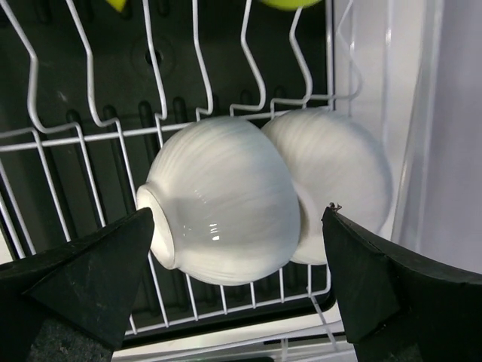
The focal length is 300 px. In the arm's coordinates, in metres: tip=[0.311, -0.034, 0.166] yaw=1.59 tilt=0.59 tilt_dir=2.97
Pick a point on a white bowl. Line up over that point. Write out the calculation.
White bowl: pixel (218, 191)
Going straight down, the gripper lands at: (234, 208)
Gap right in the picture ≈ -0.008 m
Gap up in the picture ≈ 0.008 m
Picture right, in the arm's axes = (cos(yaw), sin(yaw)) = (cos(1.59), sin(1.59)) = (-0.019, 1.000)
Picture up, in the arm's axes = (-sin(yaw), cos(yaw)) = (-1.000, -0.019)
Move = gap right × picture right + gap up × picture up = -0.008 × (-0.019, 1.000) + 0.008 × (-1.000, -0.019) = (-0.008, -0.008) m
New position = tip + move = (0.311, -0.034) + (-0.008, -0.008) = (0.303, -0.042) m
Distance to move = √((-0.008)² + (-0.008)²) = 0.011 m
Lined up to begin with (within 0.02 m)? 0.011 < 0.02, so yes
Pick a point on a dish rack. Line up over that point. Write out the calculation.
Dish rack: pixel (72, 173)
Going straight down, the gripper lands at: (234, 208)
Gap right in the picture ≈ -0.133 m
Gap up in the picture ≈ -0.008 m (as if seen from straight overhead; perspective puts the point's pixel above the landing spot)
Picture right, in the arm's axes = (cos(yaw), sin(yaw)) = (cos(1.59), sin(1.59)) = (-0.019, 1.000)
Picture up, in the arm's axes = (-sin(yaw), cos(yaw)) = (-1.000, -0.019)
Move = gap right × picture right + gap up × picture up = -0.133 × (-0.019, 1.000) + (-0.008) × (-1.000, -0.019) = (0.011, -0.133) m
New position = tip + move = (0.311, -0.034) + (0.011, -0.133) = (0.322, -0.167) m
Distance to move = √(0.011² + (-0.133)²) = 0.133 m
Lined up to begin with (within 0.02 m)? 0.133 ≥ 0.02, so no
